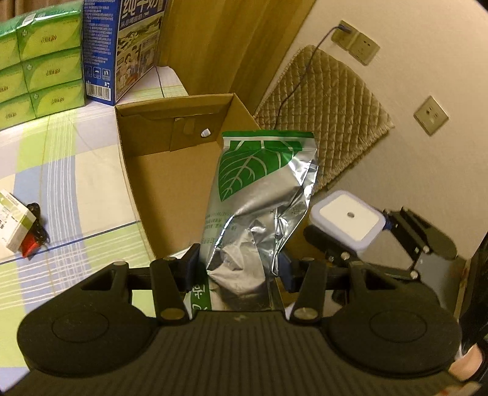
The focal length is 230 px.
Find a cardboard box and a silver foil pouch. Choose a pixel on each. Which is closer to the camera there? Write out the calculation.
Cardboard box: pixel (170, 162), depth ≈ 39.5 cm
Silver foil pouch: pixel (267, 171), depth ≈ 12.3 cm
Comparison: 12.3 < 39.5
Closer: silver foil pouch
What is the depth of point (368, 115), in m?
0.532
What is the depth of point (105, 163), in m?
0.347
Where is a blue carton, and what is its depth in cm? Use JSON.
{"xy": [121, 30], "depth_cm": 28.7}
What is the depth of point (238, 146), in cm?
14.3
